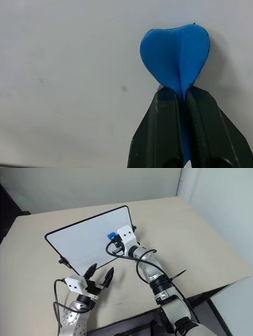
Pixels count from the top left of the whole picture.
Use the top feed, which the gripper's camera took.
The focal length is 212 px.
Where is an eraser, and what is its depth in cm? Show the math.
Pixel: (175, 56)
Edge pixels: (145, 35), (201, 69)
Apparent size = √((201 − 145)² + (69 − 35)²) = 66 px
Actual size ≈ 2.8 cm
Depth = focal length × actual size / apparent size = 212 × 2.8 / 66 = 9.0 cm
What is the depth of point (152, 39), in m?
0.090
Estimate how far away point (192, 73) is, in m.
0.091
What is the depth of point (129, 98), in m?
0.121
